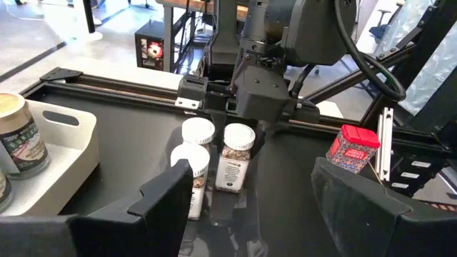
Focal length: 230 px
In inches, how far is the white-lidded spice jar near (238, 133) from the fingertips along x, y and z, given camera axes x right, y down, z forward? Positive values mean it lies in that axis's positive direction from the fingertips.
0.1, -0.6, 8.4
